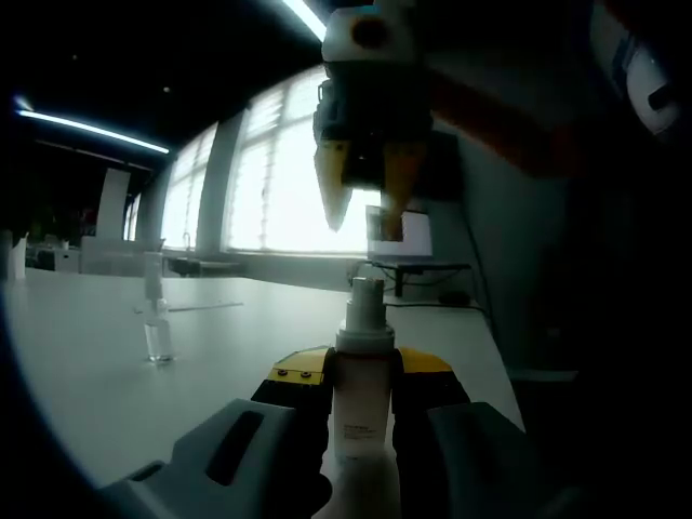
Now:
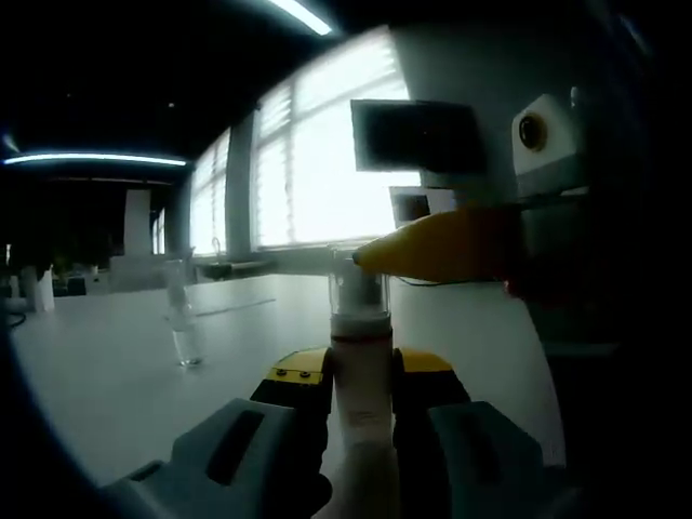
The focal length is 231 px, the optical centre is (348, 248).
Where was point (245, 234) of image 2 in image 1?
[217, 233]
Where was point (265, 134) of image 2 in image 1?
[251, 135]
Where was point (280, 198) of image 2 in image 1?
[256, 202]
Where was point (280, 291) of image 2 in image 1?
[249, 296]
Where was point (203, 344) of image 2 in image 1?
[175, 341]
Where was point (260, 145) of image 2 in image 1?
[244, 145]
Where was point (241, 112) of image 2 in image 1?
[231, 110]
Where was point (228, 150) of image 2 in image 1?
[212, 146]
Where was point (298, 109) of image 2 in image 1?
[288, 115]
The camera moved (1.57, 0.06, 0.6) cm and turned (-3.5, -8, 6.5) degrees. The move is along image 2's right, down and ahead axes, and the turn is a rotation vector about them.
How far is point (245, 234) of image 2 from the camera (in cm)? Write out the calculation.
In image 1: (217, 233)
Lens distortion: too large to triangulate
Depth by eye ≈ 251.2 cm
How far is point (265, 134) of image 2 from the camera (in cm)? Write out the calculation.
In image 1: (251, 135)
Lens distortion: too large to triangulate
Depth by eye ≈ 234.4 cm
